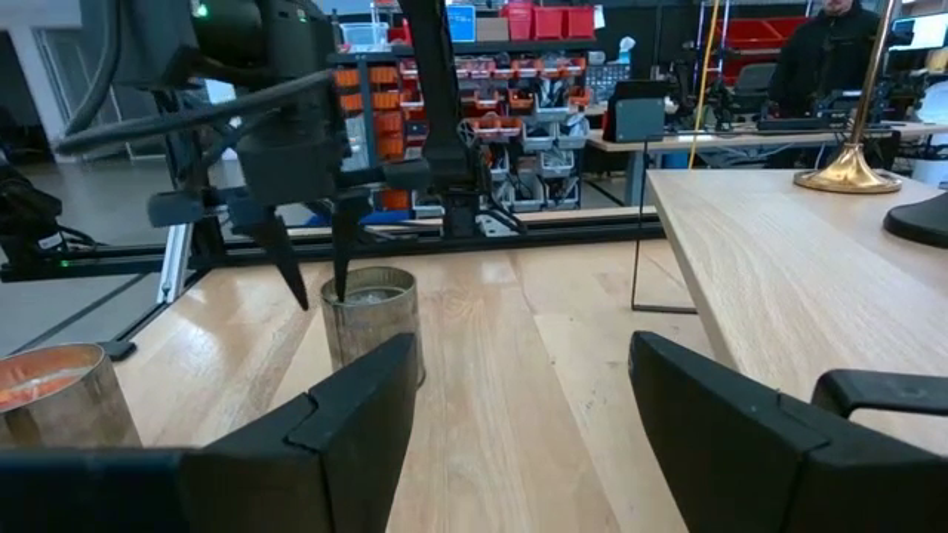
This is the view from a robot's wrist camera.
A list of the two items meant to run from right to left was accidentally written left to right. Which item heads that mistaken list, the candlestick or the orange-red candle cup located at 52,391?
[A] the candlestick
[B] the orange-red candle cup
B

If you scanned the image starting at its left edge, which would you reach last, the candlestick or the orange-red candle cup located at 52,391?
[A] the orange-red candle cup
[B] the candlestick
B

